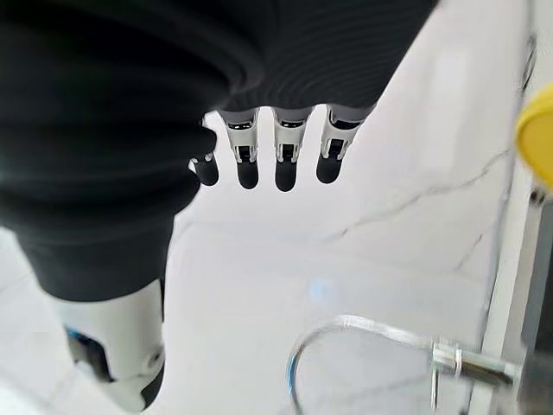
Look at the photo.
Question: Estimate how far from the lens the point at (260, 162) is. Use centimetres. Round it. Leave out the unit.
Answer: 67

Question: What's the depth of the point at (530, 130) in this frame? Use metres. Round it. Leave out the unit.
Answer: 0.24

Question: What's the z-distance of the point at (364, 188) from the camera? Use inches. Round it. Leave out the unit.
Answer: 23

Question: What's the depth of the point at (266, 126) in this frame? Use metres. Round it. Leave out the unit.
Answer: 0.67

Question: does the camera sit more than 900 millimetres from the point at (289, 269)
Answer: no

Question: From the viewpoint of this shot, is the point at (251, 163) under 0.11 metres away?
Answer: no

